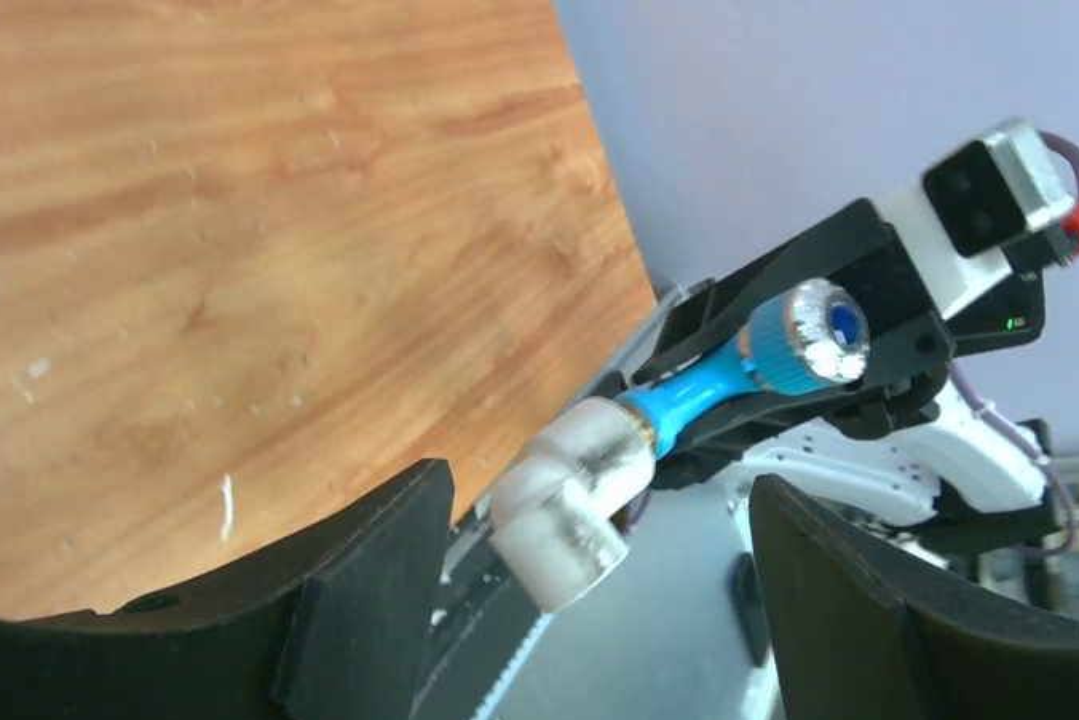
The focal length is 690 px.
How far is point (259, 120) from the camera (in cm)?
40.2
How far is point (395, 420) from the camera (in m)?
0.46
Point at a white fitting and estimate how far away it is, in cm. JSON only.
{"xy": [580, 471], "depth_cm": 21.7}
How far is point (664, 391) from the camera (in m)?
0.25
